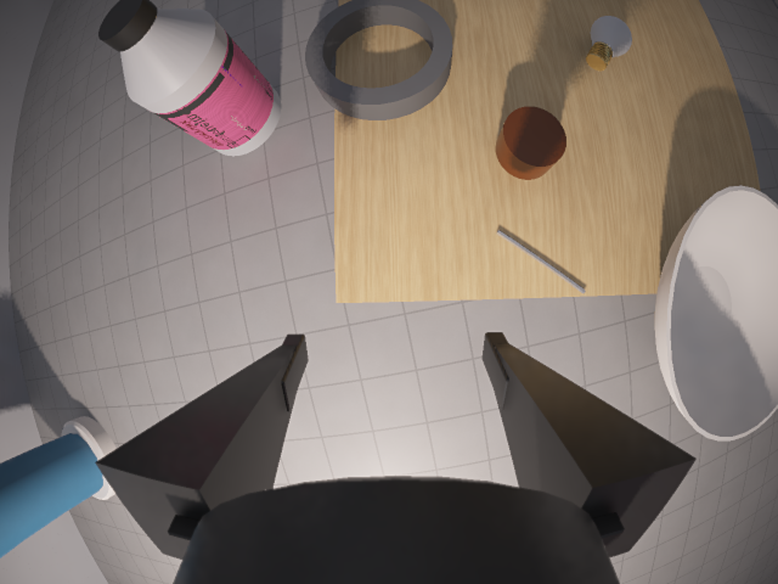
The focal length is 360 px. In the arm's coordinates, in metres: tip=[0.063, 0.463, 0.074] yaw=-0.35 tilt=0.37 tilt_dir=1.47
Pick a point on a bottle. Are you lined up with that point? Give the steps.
Bottle: at (192, 74)
Where the gripper would land: (407, 325)
Error right in the picture ≈ -0.100 m
Error up in the picture ≈ 0.135 m
Picture right, in the arm's axes = (cos(yaw), sin(yaw)) = (cos(-0.35), sin(-0.35)) = (0.939, -0.343)
Picture up, in the arm's axes = (-sin(yaw), cos(yaw)) = (0.343, 0.939)
Move = error right * picture right + error up * picture up = -0.100 * (0.939, -0.343) + 0.135 * (0.343, 0.939) = (-0.048, 0.161) m
Goal = tip + move = (0.063, 0.463) + (-0.048, 0.161) = (0.015, 0.624) m
Length of the move = sqrt((-0.048)^2 + 0.161^2) = 0.168 m
Lined up (within 0.02 m)? 0.168 >= 0.02, so no
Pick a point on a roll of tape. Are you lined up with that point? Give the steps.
Roll of tape: at (385, 97)
Where the gripper would land: (407, 325)
Error right in the picture ≈ -0.009 m
Error up in the picture ≈ 0.144 m
Picture right, in the arm's axes = (cos(yaw), sin(yaw)) = (cos(-0.35), sin(-0.35)) = (0.939, -0.343)
Picture up, in the arm's axes = (-sin(yaw), cos(yaw)) = (0.343, 0.939)
Move = error right * picture right + error up * picture up = -0.009 * (0.939, -0.343) + 0.144 * (0.343, 0.939) = (0.041, 0.138) m
Goal = tip + move = (0.063, 0.463) + (0.041, 0.138) = (0.104, 0.601) m
Length of the move = sqrt(0.041^2 + 0.138^2) = 0.144 m
Lined up (within 0.02 m)? 0.144 >= 0.02, so no
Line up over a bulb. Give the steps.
Bulb: at (608, 41)
Where the gripper would land: (407, 325)
Error right in the picture ≈ 0.152 m
Error up in the picture ≈ 0.201 m
Picture right, in the arm's axes = (cos(yaw), sin(yaw)) = (cos(-0.35), sin(-0.35)) = (0.939, -0.343)
Picture up, in the arm's axes = (-sin(yaw), cos(yaw)) = (0.343, 0.939)
Move = error right * picture right + error up * picture up = 0.152 * (0.939, -0.343) + 0.201 * (0.343, 0.939) = (0.212, 0.137) m
Goal = tip + move = (0.063, 0.463) + (0.212, 0.137) = (0.275, 0.600) m
Length of the move = sqrt(0.212^2 + 0.137^2) = 0.252 m
Lined up before the move (within 0.02 m)? 0.252 >= 0.02, so no
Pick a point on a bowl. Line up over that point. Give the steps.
Bowl: at (722, 314)
Where the gripper would land: (407, 325)
Error right in the picture ≈ 0.251 m
Error up in the picture ≈ 0.002 m
Picture right, in the arm's axes = (cos(yaw), sin(yaw)) = (cos(-0.35), sin(-0.35)) = (0.939, -0.343)
Picture up, in the arm's axes = (-sin(yaw), cos(yaw)) = (0.343, 0.939)
Move = error right * picture right + error up * picture up = 0.251 * (0.939, -0.343) + 0.002 * (0.343, 0.939) = (0.236, -0.084) m
Goal = tip + move = (0.063, 0.463) + (0.236, -0.084) = (0.299, 0.379) m
Length of the move = sqrt(0.236^2 + (-0.084)^2) = 0.251 m
Lined up before the move (within 0.02 m)? 0.251 >= 0.02, so no
